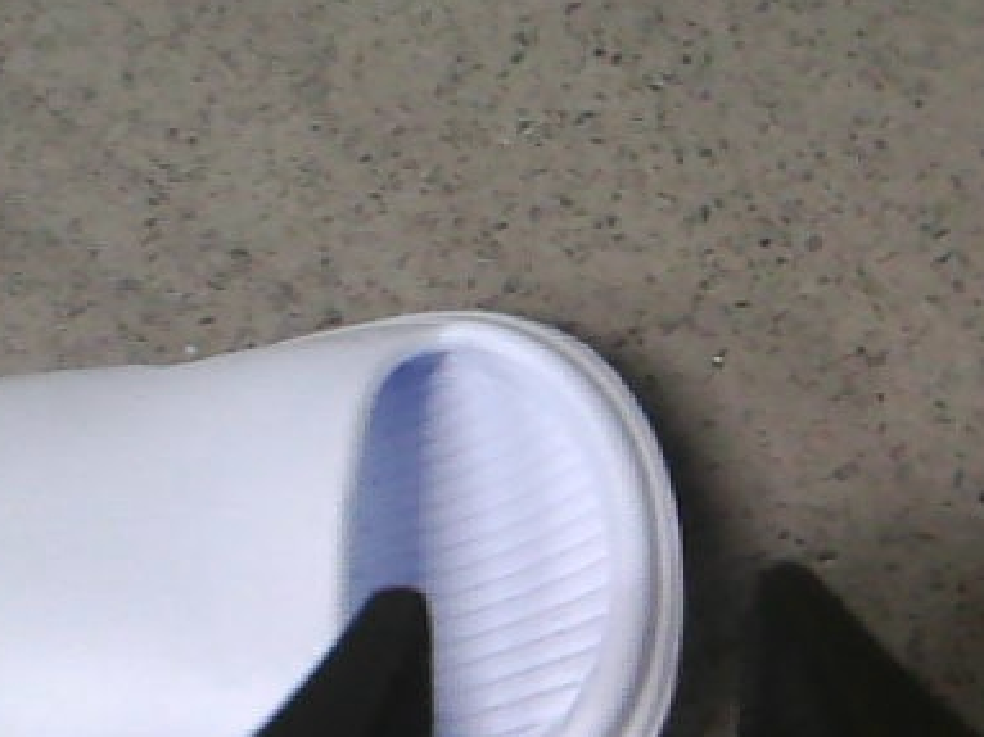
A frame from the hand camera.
the slipper seen at <24, 643> left or right of hand = left
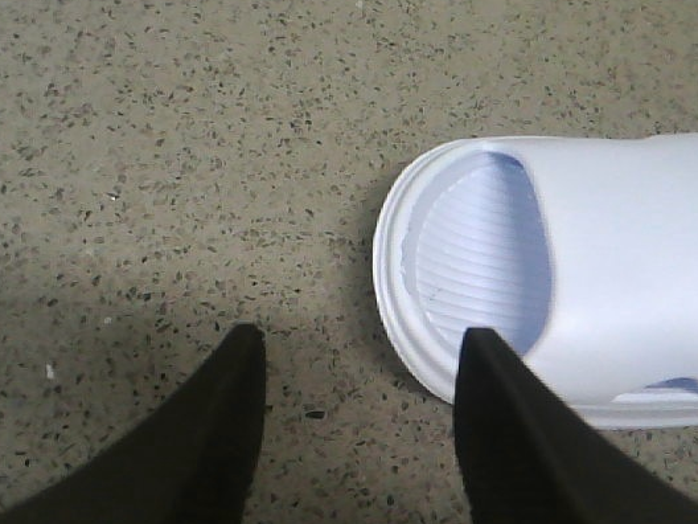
the slipper seen at <625, 262> left or right of hand = right
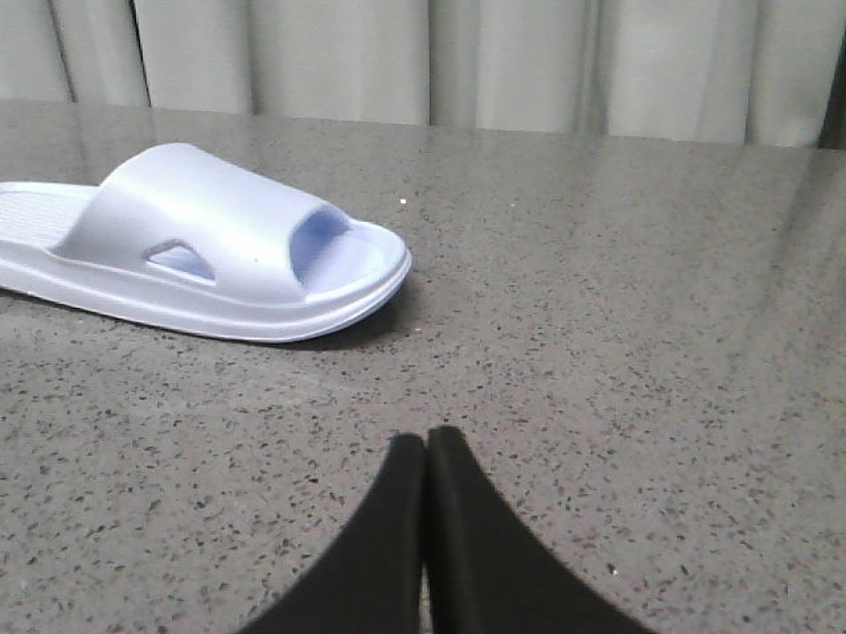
the slipper seen at <189, 243> left or right of hand = left
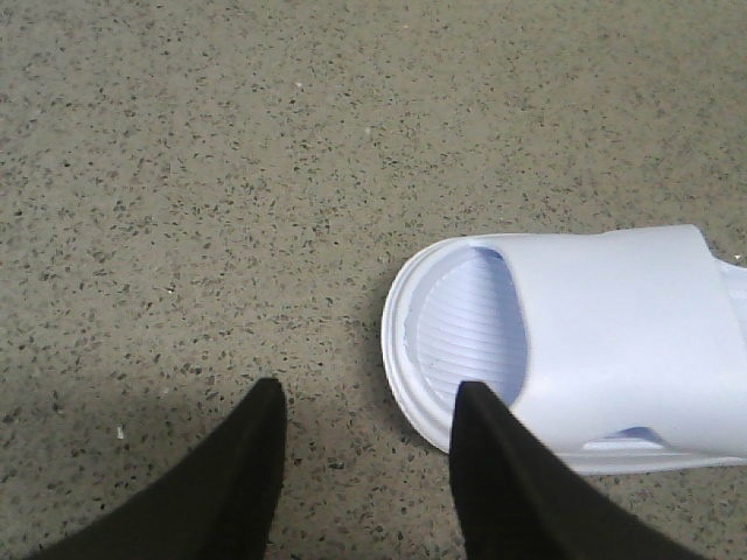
the slipper seen at <608, 337> left or right of hand = right
